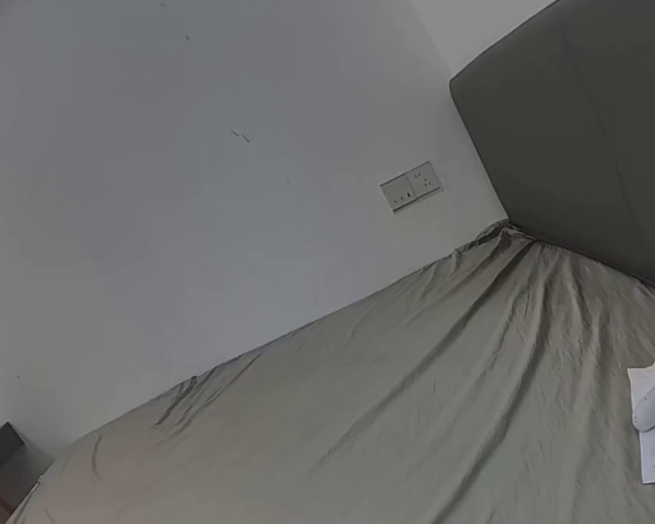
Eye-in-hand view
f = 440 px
How far is the point at x=535, y=25 away from the point at x=456, y=361?
1. 0.38 m
2. 0.62 m
2
Which one is more distant from the lens: the point at x=264, y=199 or the point at x=535, y=25?
1. the point at x=535, y=25
2. the point at x=264, y=199
2
What distance separates the point at x=167, y=277 from the camera?
1. 1.46 m
2. 0.78 m
1
Give me the difference in range between the point at x=173, y=300 and the point at x=592, y=86, the first being farther.
1. 0.91 m
2. 1.72 m
1
